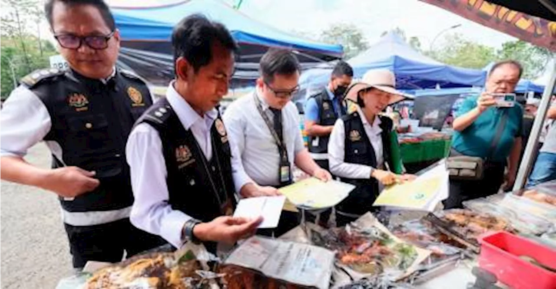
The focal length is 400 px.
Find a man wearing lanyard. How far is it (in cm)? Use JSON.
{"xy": [191, 148], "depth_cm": 118.3}
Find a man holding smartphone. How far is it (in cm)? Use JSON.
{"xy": [488, 135], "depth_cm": 215.1}
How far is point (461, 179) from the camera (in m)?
2.189
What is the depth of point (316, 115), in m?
3.220
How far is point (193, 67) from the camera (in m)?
1.135
